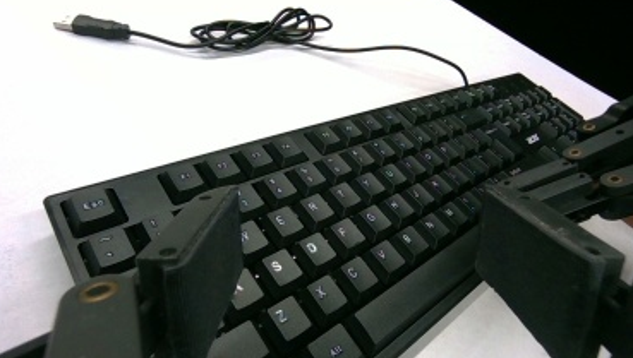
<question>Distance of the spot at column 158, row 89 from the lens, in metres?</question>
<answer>0.246 metres</answer>
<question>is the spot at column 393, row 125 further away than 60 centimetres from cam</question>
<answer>nope</answer>
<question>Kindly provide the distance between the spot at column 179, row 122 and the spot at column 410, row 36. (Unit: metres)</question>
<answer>0.308 metres</answer>
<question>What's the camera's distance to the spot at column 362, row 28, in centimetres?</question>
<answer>41.0 centimetres</answer>
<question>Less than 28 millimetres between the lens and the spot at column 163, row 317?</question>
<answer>nope</answer>
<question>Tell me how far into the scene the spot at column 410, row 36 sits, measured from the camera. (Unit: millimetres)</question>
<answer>430 millimetres</answer>
